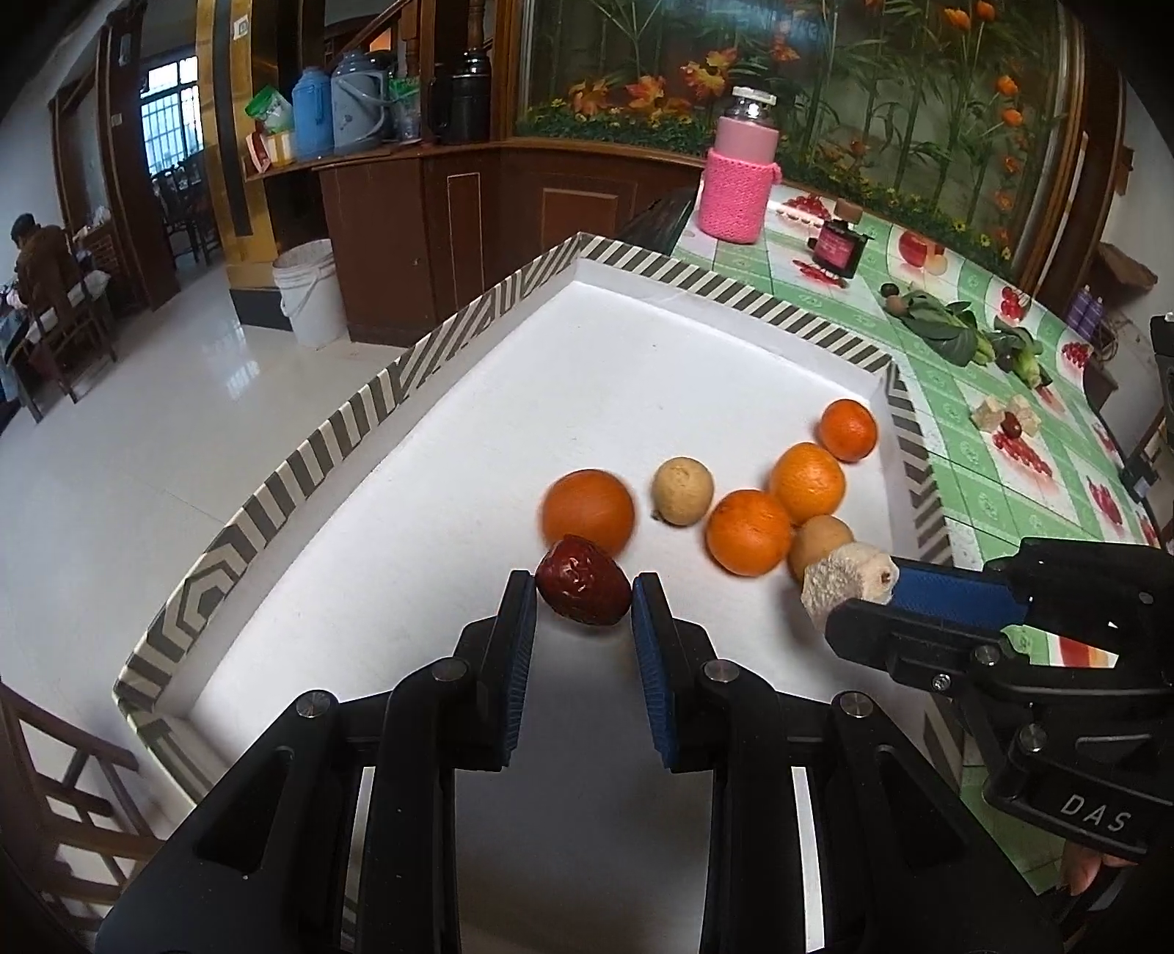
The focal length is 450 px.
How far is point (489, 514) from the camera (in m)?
0.16
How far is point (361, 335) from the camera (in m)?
1.52
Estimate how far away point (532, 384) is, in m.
0.21
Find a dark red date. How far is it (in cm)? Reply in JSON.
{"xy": [580, 581], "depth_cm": 11.5}
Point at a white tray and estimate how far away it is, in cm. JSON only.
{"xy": [609, 369], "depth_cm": 22.6}
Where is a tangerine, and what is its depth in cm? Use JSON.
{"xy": [748, 531], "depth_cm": 14.2}
